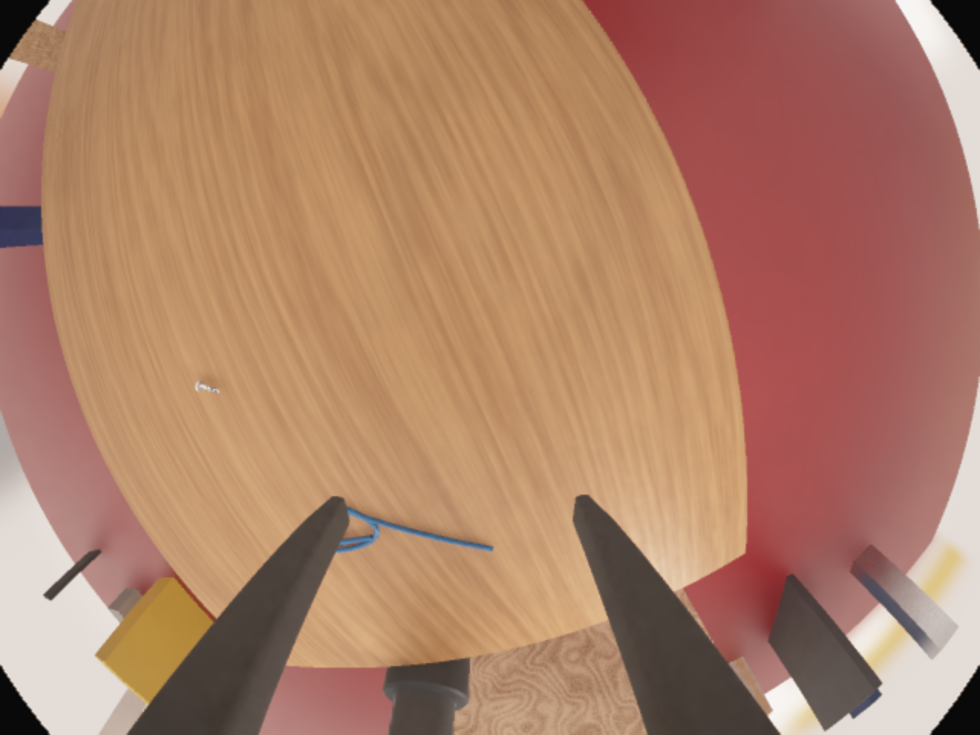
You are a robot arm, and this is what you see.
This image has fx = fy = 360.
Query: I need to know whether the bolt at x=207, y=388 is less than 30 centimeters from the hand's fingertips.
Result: Yes
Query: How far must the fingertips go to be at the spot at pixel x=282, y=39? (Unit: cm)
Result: 29.6 centimeters in a straight line.
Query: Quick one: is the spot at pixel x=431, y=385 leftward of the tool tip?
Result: Yes
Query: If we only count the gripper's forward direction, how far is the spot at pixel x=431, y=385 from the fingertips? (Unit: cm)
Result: Around 7.1 centimeters to go.
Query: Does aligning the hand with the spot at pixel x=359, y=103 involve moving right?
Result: No
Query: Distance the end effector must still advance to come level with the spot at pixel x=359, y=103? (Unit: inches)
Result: 2.9 inches more.
